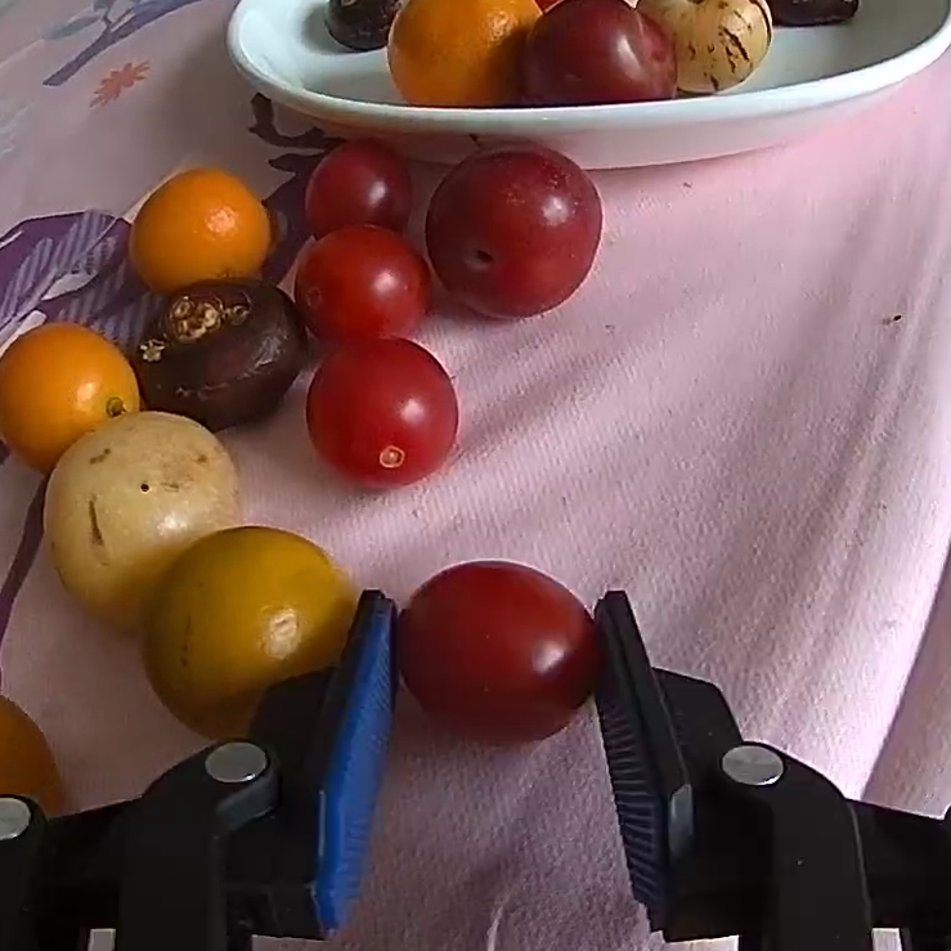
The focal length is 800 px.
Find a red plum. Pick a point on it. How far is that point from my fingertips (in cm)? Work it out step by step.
Where the fingertips would meet: pixel (504, 634), depth ~ 12.9 cm
Red plum: pixel (499, 653), depth ~ 10.6 cm
Ahead = object depth - fingertip depth = 10.6 - 12.9 = -2.3 cm
Right of the fingertips ~ -0.1 cm
Down from the fingertips ~ -0.4 cm
Distance = sqrt(ahead**2 + right**2 + down**2) = sqrt((-2.3)**2 + (-0.1)**2 + (-0.4)**2) = 2.3 cm
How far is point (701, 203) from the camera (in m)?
0.197
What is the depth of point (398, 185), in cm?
19.2
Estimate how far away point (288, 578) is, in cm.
11.6
